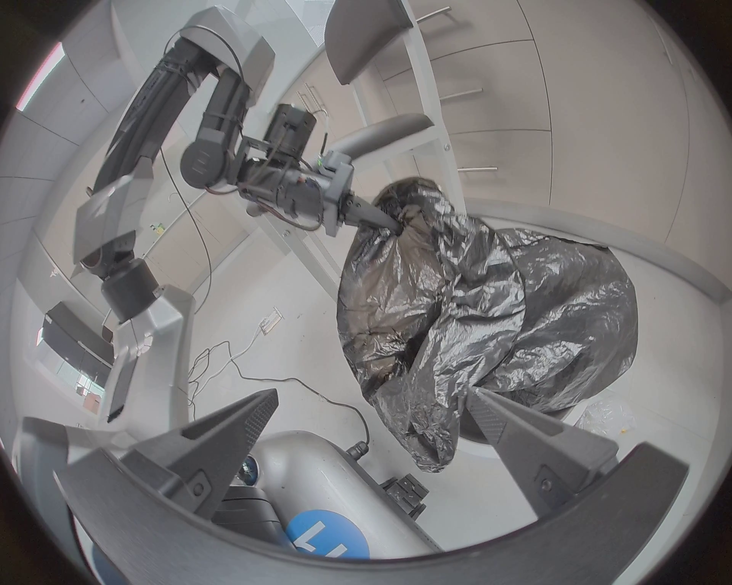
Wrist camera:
Length of the straight line joining the surface at (535, 185) and the surface at (443, 152) in cm?
32.7
Checking: how far is the surface at (468, 164) from my camera right now in cm?
50.8
Looking at this photo, is the surface at (462, 334) or the surface at (305, 400) farther from where the picture was taken?
surface at (305, 400)
Identify the one closer to the camera: the surface at (443, 152) or the surface at (535, 185).
surface at (443, 152)
How far back from the lens is the surface at (357, 210) in cm?
21.9
Report the depth value at the surface at (368, 453). (in cm)
37.4
